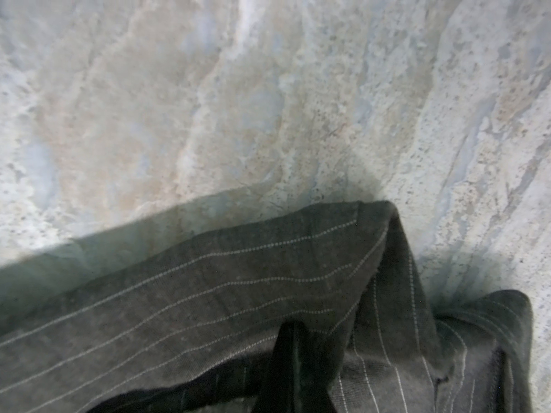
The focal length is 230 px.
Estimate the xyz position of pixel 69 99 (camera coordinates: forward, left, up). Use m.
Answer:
(0.074, 0.062, 0.030)

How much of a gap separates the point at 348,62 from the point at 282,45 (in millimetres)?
22

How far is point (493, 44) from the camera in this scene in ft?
0.23

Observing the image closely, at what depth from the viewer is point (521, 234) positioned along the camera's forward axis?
9.0 centimetres

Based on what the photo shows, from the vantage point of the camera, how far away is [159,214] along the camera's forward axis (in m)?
0.08

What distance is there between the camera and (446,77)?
7.4cm

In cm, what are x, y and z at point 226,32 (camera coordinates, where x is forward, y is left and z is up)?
(7.0, 1.4, 4.9)

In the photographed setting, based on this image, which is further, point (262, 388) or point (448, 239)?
point (448, 239)

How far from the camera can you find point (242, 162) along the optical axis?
0.261 feet

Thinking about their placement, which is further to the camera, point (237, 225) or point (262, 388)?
point (237, 225)

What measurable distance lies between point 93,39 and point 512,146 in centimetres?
14.3

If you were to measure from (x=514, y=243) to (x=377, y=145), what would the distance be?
74mm

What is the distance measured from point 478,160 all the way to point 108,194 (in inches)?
5.20

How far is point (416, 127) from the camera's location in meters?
0.08

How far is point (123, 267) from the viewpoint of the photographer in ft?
0.29

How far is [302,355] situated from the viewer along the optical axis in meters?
0.07
